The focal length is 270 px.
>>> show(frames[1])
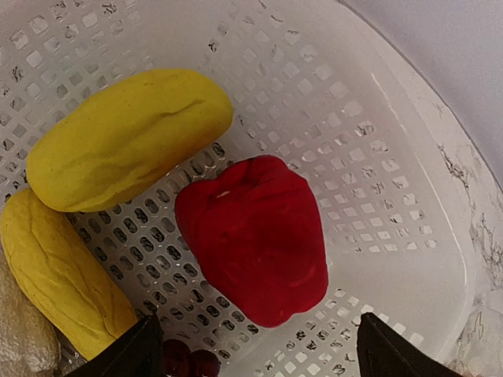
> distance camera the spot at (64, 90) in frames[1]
14.8 cm
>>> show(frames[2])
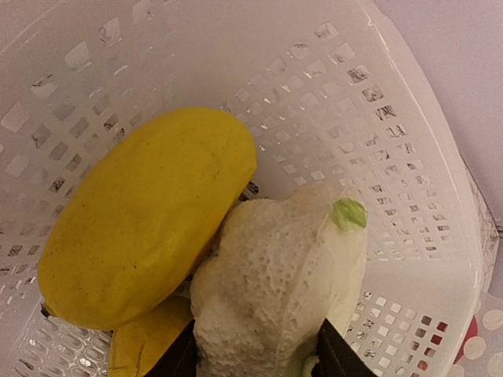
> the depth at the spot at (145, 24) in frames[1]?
16.6 cm
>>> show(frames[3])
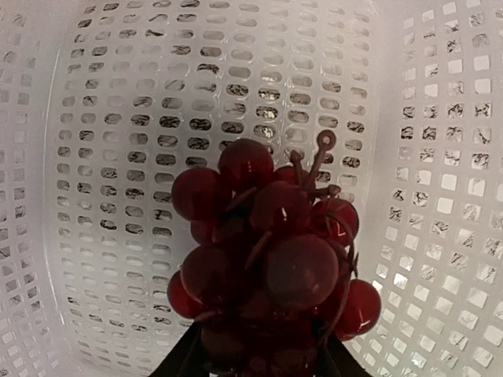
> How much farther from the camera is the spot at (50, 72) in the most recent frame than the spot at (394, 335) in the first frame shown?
4.3 cm
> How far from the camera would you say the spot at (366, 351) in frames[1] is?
8.1 cm
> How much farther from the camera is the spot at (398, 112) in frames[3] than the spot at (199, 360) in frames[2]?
5.2 cm
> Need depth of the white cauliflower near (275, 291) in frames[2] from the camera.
7.5 cm
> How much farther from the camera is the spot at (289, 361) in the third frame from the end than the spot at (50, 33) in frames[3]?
4.8 cm
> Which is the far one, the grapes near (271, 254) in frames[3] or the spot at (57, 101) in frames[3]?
the spot at (57, 101) in frames[3]
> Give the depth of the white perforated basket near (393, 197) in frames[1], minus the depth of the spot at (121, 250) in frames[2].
4.5 cm
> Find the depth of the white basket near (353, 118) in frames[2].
10.6 cm
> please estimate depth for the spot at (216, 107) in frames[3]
12.7 cm
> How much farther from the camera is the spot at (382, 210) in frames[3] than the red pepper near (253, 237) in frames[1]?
2.6 cm
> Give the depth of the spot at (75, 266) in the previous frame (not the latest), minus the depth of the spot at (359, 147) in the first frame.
-4.6 cm
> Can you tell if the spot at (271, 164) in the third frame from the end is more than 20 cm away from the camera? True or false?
false
